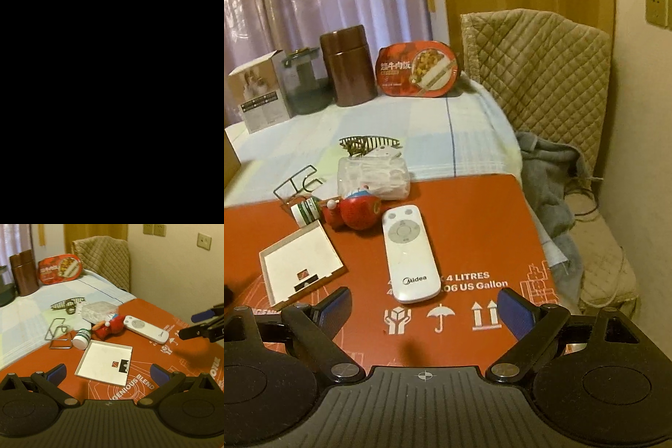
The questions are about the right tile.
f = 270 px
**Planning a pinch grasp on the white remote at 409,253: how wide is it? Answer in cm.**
4.2

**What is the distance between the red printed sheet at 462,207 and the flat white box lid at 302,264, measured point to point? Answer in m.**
0.189

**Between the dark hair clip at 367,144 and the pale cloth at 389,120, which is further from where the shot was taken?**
pale cloth

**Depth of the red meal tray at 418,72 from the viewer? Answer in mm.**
534

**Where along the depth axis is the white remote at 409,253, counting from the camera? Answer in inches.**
9.9

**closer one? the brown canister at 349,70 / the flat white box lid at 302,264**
flat white box lid

